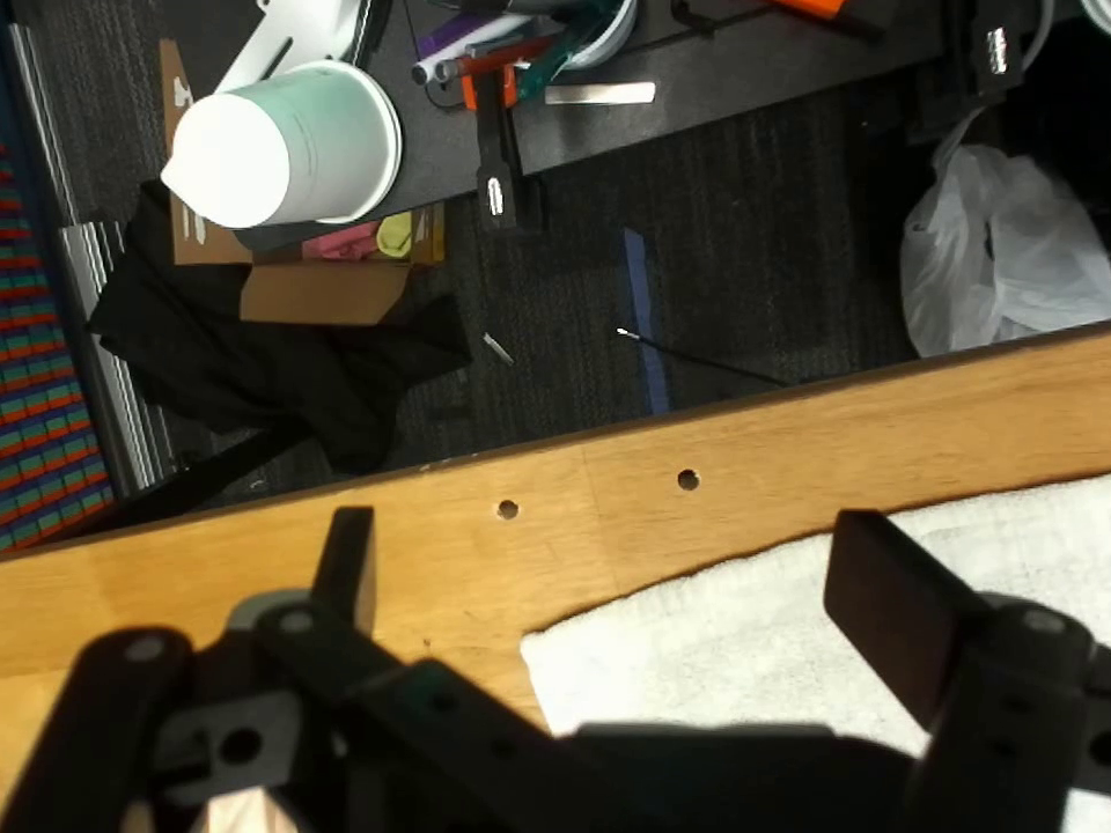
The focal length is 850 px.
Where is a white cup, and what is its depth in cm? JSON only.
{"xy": [285, 157], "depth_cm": 39.0}
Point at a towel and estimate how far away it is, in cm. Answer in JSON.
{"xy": [712, 651], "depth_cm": 37.8}
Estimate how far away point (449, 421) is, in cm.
123.8
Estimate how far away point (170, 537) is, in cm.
43.9
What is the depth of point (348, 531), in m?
0.14
